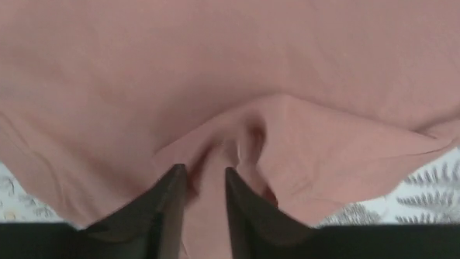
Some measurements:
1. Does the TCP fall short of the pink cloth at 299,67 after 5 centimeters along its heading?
yes
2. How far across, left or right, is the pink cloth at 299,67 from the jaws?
right: 6.4 centimeters
